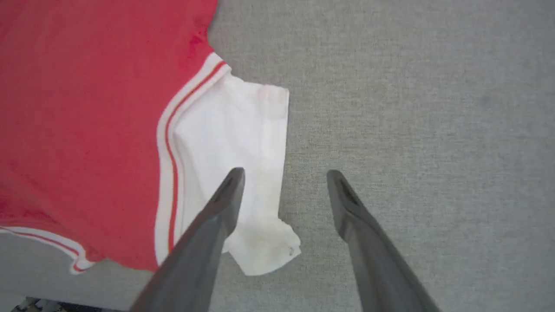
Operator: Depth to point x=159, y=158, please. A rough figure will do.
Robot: approximately 0.14 metres
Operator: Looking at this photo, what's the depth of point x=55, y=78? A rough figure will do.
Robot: approximately 0.15 metres
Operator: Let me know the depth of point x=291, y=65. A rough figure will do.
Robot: approximately 0.14 metres
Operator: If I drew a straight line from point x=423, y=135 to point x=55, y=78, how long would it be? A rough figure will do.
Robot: approximately 0.27 metres
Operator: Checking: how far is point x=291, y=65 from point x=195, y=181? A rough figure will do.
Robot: approximately 0.10 metres
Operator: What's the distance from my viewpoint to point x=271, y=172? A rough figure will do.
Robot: approximately 0.14 metres
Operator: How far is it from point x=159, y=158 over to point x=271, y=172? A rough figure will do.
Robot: approximately 0.07 metres
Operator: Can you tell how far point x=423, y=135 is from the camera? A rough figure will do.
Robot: approximately 0.14 metres
